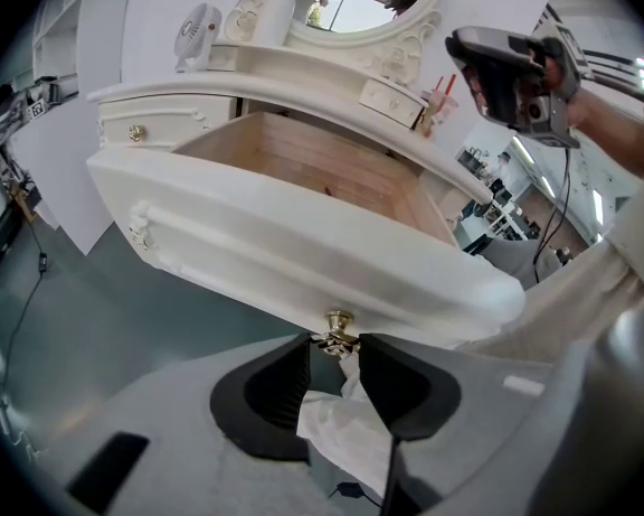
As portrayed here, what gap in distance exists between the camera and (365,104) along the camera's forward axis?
35.8cm

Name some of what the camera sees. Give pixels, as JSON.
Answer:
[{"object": "small brass knob", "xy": [340, 328]}, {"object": "drawer", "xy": [313, 256]}, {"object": "white dressing table", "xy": [258, 65]}]

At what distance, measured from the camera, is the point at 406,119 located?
0.362 metres

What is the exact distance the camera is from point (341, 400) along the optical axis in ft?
1.505

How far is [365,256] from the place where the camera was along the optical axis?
7.7cm

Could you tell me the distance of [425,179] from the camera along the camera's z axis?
10.88 inches

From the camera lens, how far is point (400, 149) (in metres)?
0.200

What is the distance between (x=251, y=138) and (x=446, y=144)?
706mm

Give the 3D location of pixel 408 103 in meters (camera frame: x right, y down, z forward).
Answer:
(0.229, -0.423, 0.323)

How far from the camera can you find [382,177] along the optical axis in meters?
0.320

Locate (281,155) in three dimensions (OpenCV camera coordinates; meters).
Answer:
(-0.076, -0.184, 0.272)

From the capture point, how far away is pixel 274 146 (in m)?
0.265
